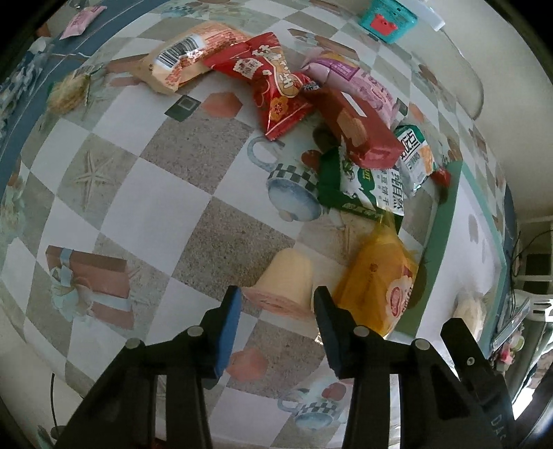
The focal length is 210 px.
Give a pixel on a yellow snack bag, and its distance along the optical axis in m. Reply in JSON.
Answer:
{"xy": [376, 283], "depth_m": 0.125}

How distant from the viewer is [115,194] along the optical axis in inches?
4.66

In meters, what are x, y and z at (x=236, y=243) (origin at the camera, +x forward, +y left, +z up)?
(0.140, 0.026, -0.004)

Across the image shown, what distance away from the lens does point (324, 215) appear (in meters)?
0.157

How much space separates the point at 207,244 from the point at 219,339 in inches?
2.93

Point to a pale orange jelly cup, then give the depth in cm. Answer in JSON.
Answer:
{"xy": [288, 286], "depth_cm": 11.0}

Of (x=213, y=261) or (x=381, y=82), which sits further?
(x=381, y=82)

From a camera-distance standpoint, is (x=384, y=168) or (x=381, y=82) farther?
(x=381, y=82)

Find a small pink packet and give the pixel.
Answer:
(81, 20)

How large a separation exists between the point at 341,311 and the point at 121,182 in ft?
0.532

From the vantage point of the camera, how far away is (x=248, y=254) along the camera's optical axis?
14.1cm

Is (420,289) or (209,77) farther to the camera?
(420,289)

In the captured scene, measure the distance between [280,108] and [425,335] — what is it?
275mm

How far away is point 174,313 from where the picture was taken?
0.411ft

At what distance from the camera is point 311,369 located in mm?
148

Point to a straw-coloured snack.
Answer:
(67, 90)

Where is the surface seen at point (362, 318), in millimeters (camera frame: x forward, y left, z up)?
(125, -58, -54)

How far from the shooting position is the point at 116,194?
0.389 feet

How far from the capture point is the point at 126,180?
0.397 feet

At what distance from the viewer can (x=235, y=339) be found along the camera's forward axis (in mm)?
135
